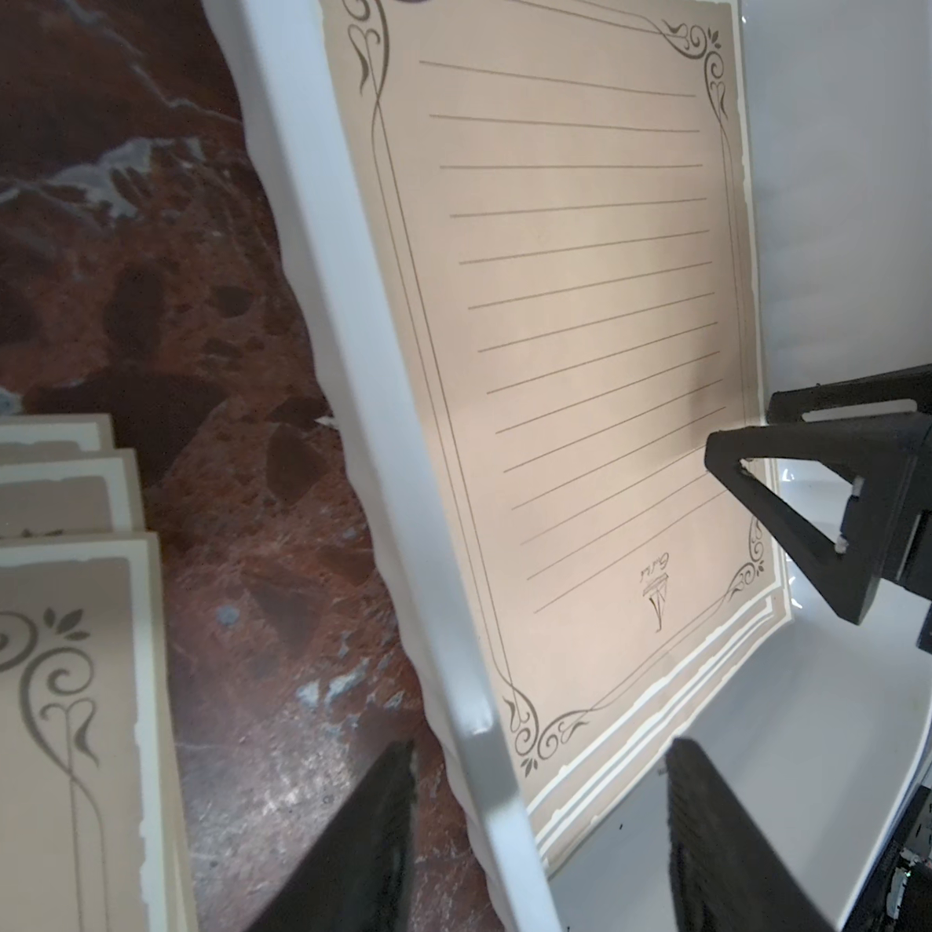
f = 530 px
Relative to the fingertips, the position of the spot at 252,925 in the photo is lower.
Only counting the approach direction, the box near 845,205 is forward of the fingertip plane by 18.8 cm.
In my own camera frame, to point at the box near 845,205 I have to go up.
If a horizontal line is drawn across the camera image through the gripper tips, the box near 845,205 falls above it.
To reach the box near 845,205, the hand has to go right.
